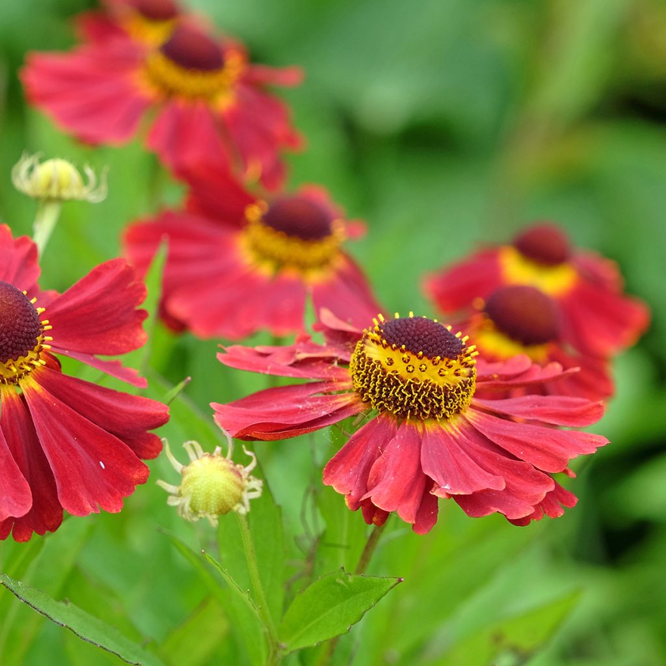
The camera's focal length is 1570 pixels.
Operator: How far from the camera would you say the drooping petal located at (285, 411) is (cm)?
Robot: 24.1 cm.
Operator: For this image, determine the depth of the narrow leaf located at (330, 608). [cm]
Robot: 23.4 cm.
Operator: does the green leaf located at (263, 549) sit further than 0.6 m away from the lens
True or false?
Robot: False.
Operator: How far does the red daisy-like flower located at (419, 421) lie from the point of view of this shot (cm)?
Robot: 24.4 cm.
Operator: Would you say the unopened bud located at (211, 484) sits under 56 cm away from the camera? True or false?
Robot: True.
